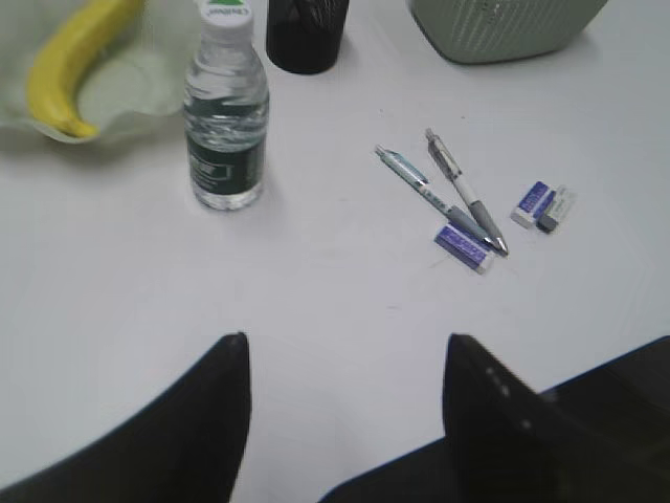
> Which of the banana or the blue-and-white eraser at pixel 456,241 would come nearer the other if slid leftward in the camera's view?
The blue-and-white eraser
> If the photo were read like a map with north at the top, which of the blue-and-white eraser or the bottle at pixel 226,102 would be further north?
The bottle
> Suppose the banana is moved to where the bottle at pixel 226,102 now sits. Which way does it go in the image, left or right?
Right
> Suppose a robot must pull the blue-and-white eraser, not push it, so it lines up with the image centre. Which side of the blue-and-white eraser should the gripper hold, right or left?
Left
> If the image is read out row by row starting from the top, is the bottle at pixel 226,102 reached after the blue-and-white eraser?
No
